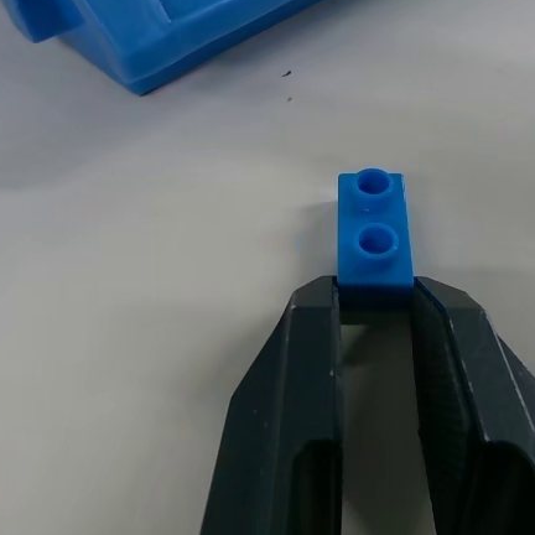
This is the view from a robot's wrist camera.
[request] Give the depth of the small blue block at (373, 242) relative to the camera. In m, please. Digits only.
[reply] 0.099
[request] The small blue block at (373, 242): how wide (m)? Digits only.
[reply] 0.014
